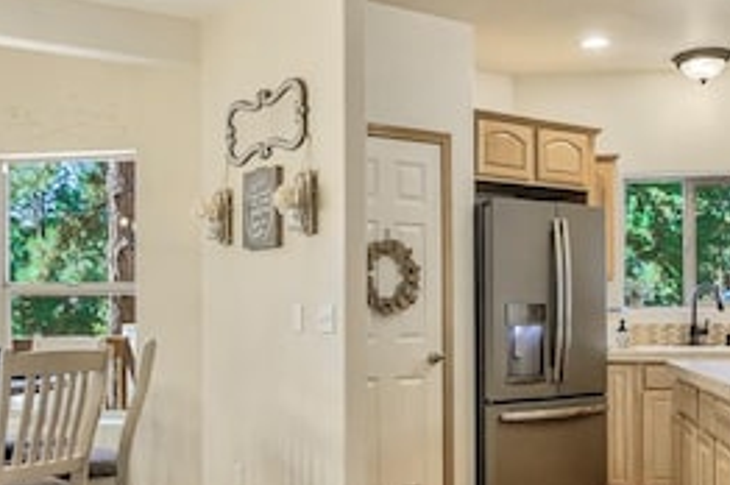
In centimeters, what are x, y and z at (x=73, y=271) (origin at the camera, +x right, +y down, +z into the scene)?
(-162, 17, 531)

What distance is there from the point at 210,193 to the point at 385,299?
1.09m

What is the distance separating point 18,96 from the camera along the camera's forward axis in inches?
210

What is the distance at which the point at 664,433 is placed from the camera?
5347 millimetres

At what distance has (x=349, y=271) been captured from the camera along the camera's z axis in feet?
12.6

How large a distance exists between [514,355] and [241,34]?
2.12m

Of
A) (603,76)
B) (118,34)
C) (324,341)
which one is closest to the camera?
(324,341)

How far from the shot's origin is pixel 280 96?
4.30 meters

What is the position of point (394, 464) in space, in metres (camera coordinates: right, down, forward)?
(0.15, 1.10, 4.63)

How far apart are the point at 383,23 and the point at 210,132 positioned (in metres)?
1.03

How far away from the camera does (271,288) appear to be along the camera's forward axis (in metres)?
4.36

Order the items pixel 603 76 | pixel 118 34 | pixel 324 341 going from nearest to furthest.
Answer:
pixel 324 341, pixel 118 34, pixel 603 76

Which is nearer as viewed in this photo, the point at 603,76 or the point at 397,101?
the point at 397,101

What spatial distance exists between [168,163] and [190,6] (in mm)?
811

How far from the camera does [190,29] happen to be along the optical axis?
16.4 feet

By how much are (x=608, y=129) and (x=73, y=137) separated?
3329 millimetres

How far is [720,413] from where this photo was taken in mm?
3231

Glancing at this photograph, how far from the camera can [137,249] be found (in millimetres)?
5077

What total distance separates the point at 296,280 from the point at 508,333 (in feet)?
4.46

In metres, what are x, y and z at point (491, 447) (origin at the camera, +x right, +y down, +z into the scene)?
(0.66, 1.07, 4.86)

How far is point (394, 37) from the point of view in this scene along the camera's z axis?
4857mm

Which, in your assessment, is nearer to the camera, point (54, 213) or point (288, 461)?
point (288, 461)
